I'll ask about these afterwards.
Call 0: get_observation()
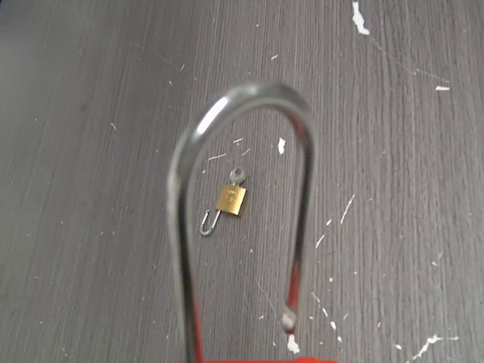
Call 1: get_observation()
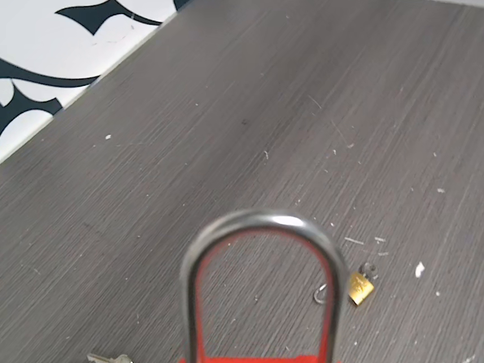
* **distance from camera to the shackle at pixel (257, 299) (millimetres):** 312
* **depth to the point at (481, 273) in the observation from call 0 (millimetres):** 202
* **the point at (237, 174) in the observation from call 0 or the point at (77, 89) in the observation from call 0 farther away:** point at (77, 89) in the observation from call 0
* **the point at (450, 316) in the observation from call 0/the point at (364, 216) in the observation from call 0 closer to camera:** point at (450, 316) in the observation from call 0
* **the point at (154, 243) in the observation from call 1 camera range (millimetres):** 373
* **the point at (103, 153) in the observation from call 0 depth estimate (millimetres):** 390
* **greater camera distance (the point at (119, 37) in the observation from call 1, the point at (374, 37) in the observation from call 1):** point at (119, 37) in the observation from call 1
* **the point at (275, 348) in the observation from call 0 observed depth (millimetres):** 236
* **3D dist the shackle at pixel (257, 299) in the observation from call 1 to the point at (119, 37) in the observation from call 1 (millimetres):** 502
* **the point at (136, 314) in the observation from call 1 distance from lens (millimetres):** 327
